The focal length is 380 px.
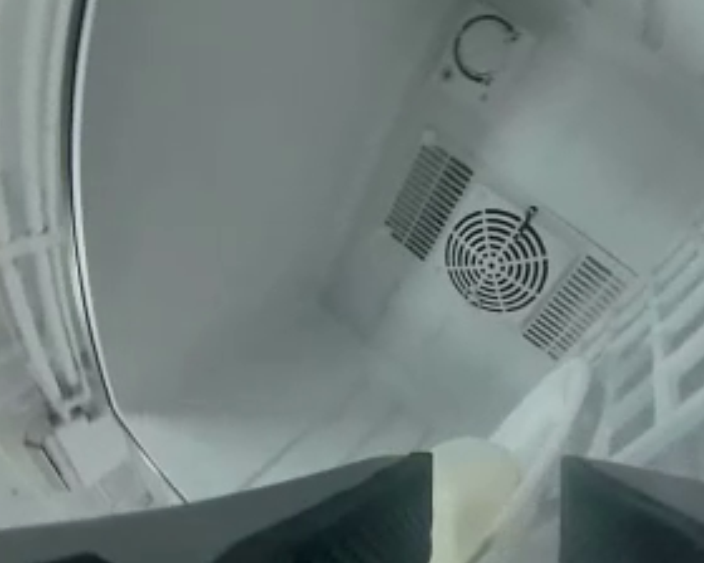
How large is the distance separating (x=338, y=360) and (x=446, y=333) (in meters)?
0.111

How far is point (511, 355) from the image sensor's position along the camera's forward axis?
0.283 meters

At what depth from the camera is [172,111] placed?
0.173 metres

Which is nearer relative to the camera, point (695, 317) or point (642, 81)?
point (695, 317)

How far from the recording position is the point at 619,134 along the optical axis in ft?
0.586

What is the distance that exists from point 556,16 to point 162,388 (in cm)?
37.5

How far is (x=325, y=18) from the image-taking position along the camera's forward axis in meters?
0.183

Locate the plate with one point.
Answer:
(544,408)

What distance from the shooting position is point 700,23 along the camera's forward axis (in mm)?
78

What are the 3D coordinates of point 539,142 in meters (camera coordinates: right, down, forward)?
(0.115, -0.092, 0.214)

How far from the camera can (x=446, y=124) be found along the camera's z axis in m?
0.253

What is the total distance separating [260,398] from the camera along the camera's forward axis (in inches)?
12.76

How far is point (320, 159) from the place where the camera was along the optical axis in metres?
0.266

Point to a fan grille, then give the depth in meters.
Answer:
[496, 250], 0.252 meters

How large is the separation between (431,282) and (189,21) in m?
0.238

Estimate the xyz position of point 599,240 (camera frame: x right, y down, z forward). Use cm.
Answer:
(15.7, -2.7, 20.8)

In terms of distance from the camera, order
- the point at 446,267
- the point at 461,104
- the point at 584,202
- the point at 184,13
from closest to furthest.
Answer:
the point at 184,13 → the point at 584,202 → the point at 461,104 → the point at 446,267

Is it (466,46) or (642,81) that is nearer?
(642,81)

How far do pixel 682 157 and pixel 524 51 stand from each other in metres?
0.122
